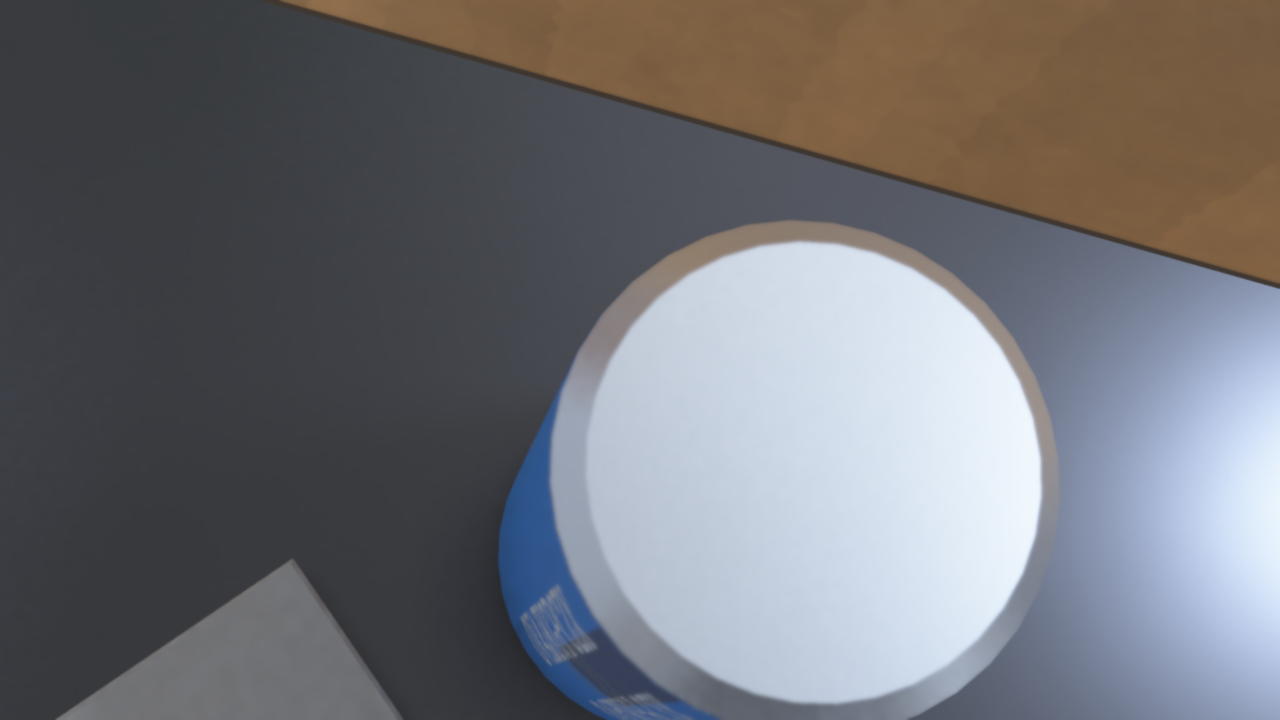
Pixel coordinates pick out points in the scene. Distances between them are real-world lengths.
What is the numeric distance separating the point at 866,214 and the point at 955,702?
0.098m

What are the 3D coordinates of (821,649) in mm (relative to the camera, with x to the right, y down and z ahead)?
(22, 35, 217)

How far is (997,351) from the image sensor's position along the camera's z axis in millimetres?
228

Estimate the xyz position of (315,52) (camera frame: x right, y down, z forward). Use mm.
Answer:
(-64, -61, 351)

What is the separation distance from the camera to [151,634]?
0.324 meters

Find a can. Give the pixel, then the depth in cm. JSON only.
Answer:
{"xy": [783, 488], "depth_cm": 22.0}

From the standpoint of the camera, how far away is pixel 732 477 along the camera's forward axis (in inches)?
8.65

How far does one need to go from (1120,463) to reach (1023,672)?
4.7 cm

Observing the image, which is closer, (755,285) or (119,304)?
(755,285)

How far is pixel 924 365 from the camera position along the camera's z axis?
226 mm

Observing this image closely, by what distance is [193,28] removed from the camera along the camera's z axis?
0.348m

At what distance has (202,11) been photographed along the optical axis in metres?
0.349

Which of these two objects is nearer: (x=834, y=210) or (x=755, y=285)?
(x=755, y=285)

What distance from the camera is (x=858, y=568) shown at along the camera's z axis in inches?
8.64

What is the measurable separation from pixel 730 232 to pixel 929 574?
1.98 inches

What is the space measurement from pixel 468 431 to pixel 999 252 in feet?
0.373

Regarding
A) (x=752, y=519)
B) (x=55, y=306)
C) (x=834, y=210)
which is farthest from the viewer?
(x=834, y=210)

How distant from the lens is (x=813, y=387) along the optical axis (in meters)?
0.223
